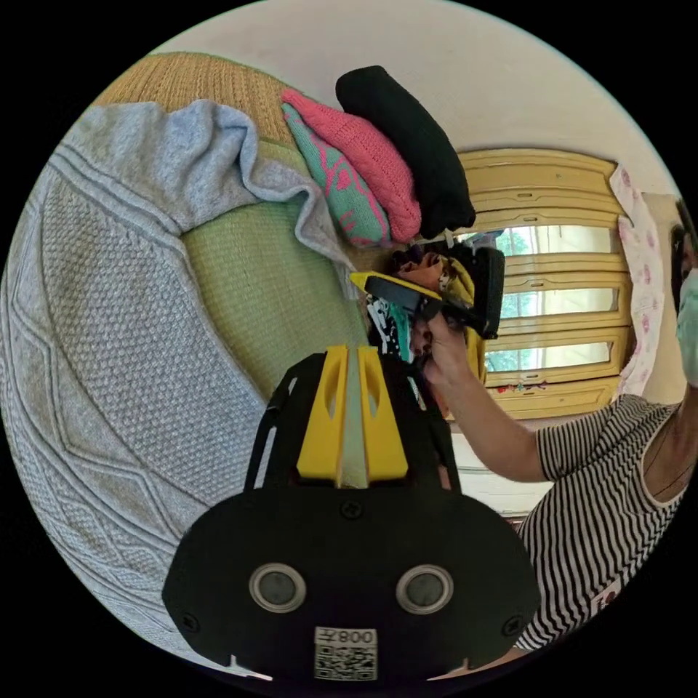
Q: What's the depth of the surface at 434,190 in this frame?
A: 9.9 inches
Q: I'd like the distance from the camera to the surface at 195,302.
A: 5.4 inches
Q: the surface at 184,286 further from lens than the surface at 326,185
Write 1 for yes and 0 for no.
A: 0
